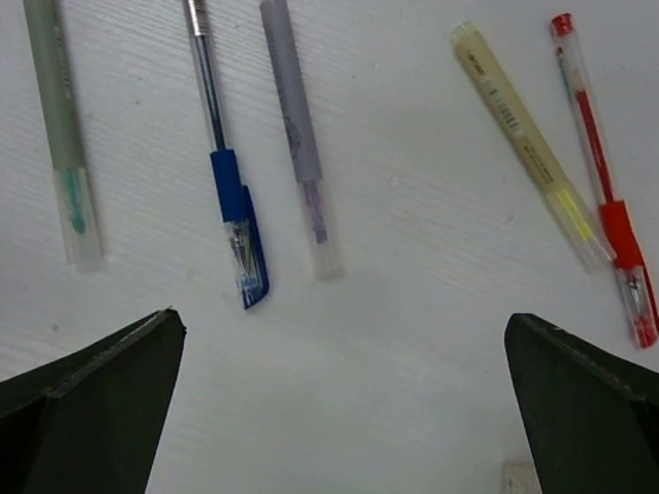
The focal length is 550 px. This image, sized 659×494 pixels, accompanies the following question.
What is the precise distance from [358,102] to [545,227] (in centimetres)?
9.7

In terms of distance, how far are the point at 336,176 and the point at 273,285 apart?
0.174ft

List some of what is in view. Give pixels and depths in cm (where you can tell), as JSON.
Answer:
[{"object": "red pen", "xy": [601, 167], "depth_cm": 23.3}, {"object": "greyish-purple translucent pen", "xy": [298, 110], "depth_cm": 22.2}, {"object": "pale yellow stick", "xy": [527, 139], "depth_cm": 22.6}, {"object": "translucent green-tinted pen", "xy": [59, 112], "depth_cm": 21.9}, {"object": "clear-barrelled blue pen", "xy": [219, 125]}]

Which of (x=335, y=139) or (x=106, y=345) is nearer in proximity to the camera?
(x=106, y=345)

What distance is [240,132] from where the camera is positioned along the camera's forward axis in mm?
228

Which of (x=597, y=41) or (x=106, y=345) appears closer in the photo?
(x=106, y=345)

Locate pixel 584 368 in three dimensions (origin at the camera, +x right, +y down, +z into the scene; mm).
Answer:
(47, 22, 99)

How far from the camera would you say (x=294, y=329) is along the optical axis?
0.232 metres

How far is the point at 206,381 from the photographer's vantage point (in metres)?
0.231

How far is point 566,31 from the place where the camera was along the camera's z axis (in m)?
0.229

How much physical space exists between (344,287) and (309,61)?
95 millimetres

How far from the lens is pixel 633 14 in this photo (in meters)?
0.236

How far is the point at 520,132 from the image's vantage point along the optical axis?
0.743 ft

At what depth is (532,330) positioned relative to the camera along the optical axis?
12.7 centimetres

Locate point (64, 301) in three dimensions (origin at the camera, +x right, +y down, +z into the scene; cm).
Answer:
(-10.9, 2.2, 22.7)

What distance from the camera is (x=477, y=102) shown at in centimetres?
23.3

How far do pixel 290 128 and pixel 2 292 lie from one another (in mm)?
136
